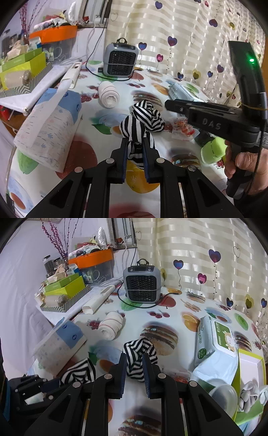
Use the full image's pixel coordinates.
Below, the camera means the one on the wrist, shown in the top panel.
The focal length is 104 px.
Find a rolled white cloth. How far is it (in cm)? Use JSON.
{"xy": [109, 97], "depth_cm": 22.4}
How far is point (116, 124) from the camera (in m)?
0.223
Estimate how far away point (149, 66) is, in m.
0.548
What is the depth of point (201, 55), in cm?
49.1
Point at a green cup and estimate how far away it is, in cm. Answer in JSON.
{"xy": [214, 151], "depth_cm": 16.5}
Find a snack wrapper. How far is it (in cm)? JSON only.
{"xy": [182, 127], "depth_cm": 23.4}
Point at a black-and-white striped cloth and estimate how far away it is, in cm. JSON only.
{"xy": [132, 127], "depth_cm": 12.7}
